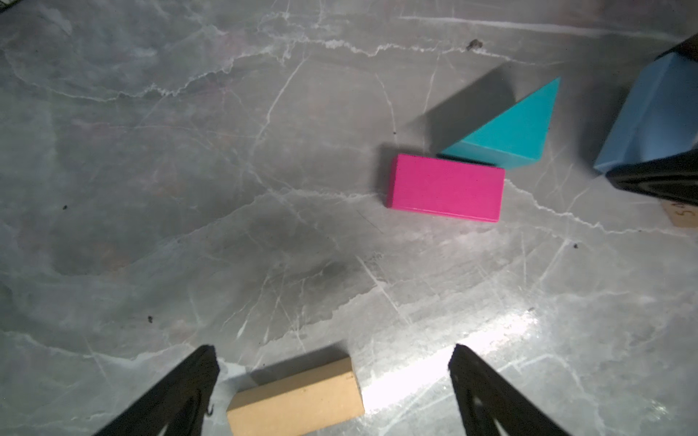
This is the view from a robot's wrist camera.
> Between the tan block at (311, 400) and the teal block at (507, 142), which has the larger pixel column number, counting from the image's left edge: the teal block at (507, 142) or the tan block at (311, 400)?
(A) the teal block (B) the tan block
(A) the teal block
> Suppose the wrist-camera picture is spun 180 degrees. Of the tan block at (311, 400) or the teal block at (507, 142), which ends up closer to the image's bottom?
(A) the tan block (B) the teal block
(B) the teal block
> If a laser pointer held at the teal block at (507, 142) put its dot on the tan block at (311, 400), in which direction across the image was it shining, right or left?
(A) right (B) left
(B) left
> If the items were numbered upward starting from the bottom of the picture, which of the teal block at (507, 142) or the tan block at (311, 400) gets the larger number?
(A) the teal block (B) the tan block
(A) the teal block
